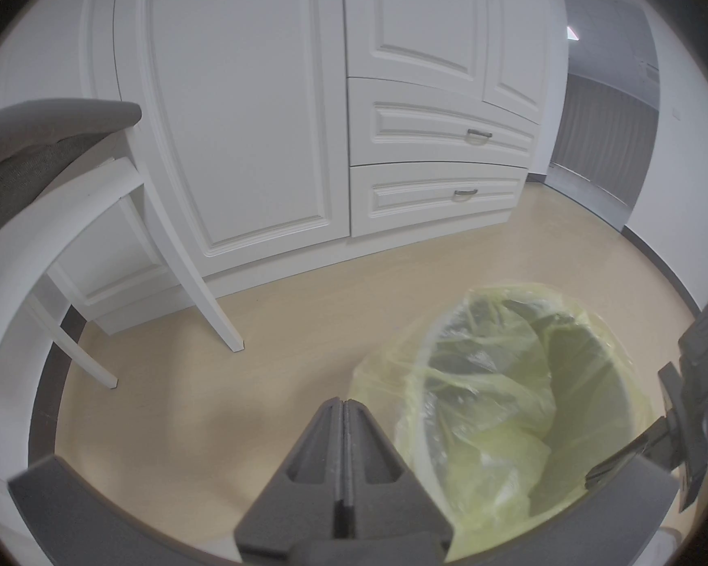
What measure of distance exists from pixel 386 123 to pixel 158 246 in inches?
18.68

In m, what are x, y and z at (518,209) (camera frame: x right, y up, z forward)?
(0.946, 0.433, 1.005)

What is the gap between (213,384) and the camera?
335 mm

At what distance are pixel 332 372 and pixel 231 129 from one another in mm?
478

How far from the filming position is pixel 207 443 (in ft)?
0.823

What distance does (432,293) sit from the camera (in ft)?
1.700

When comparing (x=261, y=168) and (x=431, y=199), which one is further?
(x=431, y=199)

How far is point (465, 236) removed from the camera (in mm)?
731

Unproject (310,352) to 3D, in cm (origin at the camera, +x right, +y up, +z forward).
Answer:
(-8.5, -13.7, 39.9)

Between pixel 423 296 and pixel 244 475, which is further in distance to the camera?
pixel 423 296

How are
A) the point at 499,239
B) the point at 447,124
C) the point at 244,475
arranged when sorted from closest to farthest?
the point at 244,475
the point at 447,124
the point at 499,239

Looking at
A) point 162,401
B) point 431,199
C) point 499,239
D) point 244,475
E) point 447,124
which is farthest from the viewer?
point 499,239

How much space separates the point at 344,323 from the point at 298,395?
0.592 ft

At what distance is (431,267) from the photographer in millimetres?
596

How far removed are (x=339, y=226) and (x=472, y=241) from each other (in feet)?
1.652

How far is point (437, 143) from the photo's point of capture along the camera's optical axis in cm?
46.6

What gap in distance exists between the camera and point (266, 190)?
0.391m

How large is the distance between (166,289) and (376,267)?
21.93 inches

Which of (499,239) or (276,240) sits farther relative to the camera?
(499,239)

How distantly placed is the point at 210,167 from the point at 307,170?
0.621 feet

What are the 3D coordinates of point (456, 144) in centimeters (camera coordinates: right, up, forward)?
(28.0, 37.9, 48.5)

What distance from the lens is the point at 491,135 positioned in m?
0.491

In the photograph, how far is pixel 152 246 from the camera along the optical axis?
33.5cm
